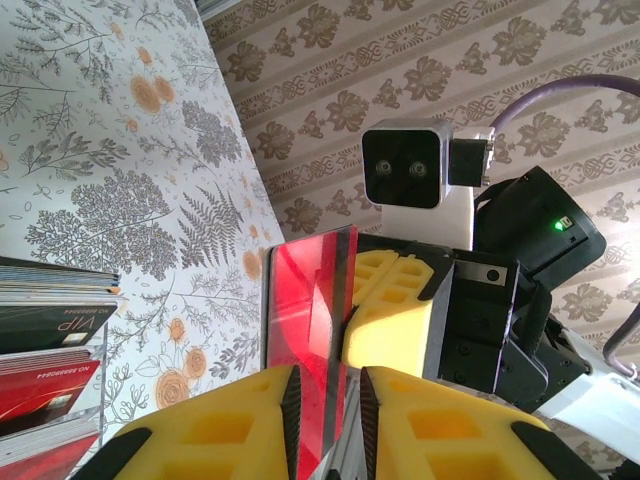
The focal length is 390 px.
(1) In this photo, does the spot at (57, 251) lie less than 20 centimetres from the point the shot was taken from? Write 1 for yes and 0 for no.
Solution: 0
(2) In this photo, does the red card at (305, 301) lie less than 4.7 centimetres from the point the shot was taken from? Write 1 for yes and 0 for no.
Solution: 0
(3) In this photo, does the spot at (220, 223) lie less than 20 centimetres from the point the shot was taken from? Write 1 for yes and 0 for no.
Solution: 0
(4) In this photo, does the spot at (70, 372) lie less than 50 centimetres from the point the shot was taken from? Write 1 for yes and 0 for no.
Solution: 1
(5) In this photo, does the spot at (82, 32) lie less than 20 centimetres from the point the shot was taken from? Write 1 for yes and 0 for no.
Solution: 0
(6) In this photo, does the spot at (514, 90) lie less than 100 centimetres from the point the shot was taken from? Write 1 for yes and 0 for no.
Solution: 1
